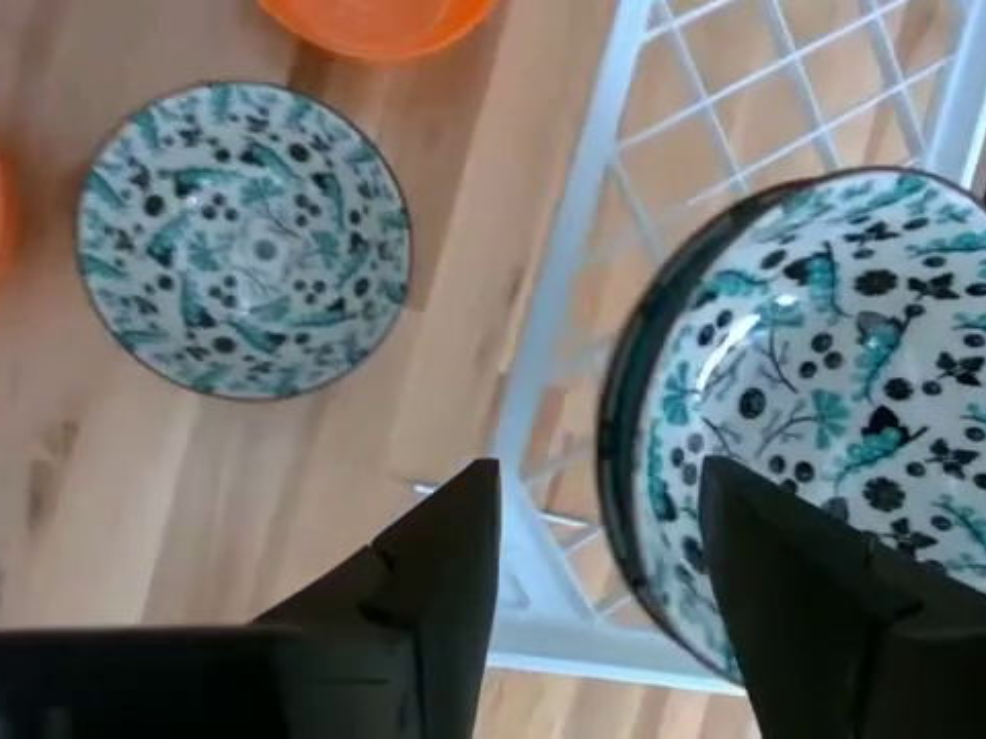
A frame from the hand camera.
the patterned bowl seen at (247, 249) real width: 0.118 m
